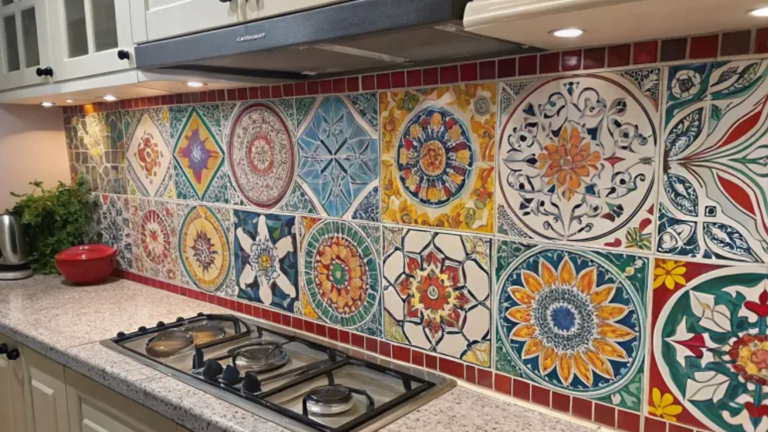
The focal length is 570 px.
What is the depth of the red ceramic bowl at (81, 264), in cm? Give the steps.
Endpoints: (55, 266), (115, 262)
Actual size ≈ 21.8 cm
Size in pixels = √((115 - 55)² + (266 - 262)²) = 60 px
Depth = focal length · actual size / size in pixels = 570 · 21.8 / 60 = 207.1 cm
